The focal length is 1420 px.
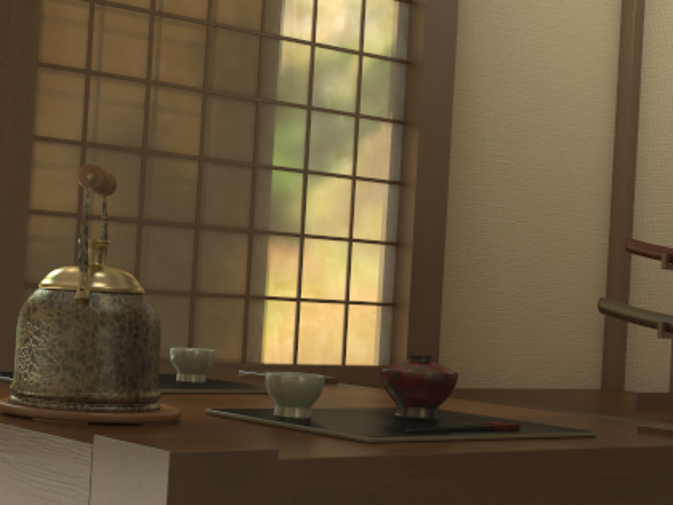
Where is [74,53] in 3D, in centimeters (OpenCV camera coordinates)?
(-90, -69, 485)

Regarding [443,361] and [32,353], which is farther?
[443,361]

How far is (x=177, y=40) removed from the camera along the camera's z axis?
16.8 feet

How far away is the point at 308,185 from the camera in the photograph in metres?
5.57

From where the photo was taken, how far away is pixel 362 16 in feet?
18.8

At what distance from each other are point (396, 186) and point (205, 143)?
989 mm

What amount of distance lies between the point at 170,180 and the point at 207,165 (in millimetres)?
177

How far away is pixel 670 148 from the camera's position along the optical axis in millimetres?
6672

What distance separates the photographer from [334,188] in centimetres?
566

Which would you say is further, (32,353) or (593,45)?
(593,45)

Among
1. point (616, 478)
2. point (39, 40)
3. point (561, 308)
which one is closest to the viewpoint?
point (616, 478)

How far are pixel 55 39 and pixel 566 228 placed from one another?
2.76 meters

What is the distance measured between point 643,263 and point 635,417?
1.77 meters

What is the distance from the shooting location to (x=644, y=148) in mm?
6776

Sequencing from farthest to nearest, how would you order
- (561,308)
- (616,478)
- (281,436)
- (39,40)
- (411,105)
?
(561,308) → (411,105) → (39,40) → (616,478) → (281,436)

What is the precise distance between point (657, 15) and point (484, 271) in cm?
155

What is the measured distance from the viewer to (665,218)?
6.67 metres

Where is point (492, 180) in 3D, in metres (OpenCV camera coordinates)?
(0.67, -0.31, 6.26)

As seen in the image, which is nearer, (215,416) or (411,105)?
(215,416)

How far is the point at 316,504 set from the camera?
1.41 m

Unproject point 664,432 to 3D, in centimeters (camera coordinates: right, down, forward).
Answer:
(43, 24, 193)

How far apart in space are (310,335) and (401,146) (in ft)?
2.97

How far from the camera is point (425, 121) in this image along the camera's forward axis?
5.86 meters
